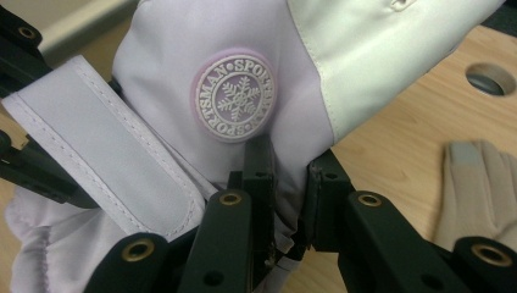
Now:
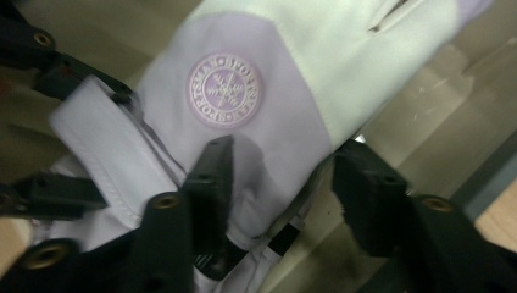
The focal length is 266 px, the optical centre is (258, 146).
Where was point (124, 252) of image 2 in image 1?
on the gripper
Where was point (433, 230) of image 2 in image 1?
on the gripper
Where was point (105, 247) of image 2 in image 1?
on the gripper
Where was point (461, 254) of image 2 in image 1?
on the gripper
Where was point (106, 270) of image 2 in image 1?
on the gripper
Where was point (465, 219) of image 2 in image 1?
on the gripper
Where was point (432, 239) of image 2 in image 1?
on the gripper
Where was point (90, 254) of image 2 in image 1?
on the gripper
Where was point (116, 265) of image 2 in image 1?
on the gripper
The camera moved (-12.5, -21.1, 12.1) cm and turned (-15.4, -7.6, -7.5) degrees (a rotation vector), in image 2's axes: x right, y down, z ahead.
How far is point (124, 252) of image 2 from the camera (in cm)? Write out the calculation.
In image 1: it moves with the camera, so can't triangulate
Estimated depth ≈ 6.3 cm
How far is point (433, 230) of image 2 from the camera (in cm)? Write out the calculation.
In image 1: it moves with the camera, so can't triangulate
Estimated depth ≈ 5.6 cm
